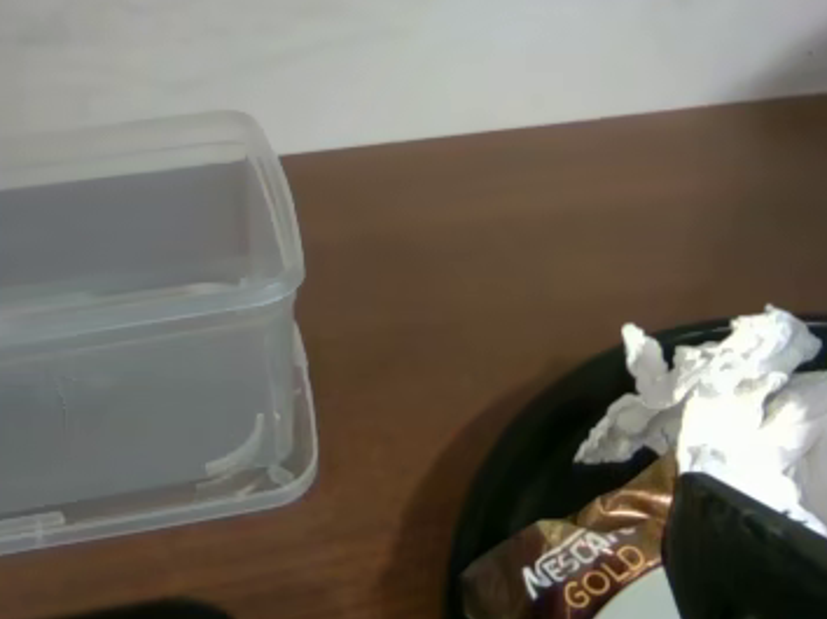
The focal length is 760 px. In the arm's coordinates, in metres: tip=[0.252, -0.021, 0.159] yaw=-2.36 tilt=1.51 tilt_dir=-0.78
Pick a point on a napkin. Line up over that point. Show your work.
Napkin: pixel (769, 412)
Going straight down, the gripper lands: below the image
Gap right in the image ≈ 0.167 m
Gap up in the image ≈ 0.151 m
Image right, in the arm's axes = (cos(yaw), sin(yaw)) = (cos(-2.36), sin(-2.36)) = (-0.710, -0.704)
Image up, in the arm's axes = (-sin(yaw), cos(yaw)) = (0.704, -0.710)
Move = gap right · image right + gap up · image up = 0.167 · (-0.710, -0.704) + 0.151 · (0.704, -0.710) = (-0.012, -0.225) m
Target = tip + move = (0.252, -0.021) + (-0.012, -0.225) = (0.240, -0.246) m
Length of the move = √((-0.012)² + (-0.225)²) = 0.225 m
Lined up before the move (within 0.02 m)? 0.225 ≥ 0.02, so no
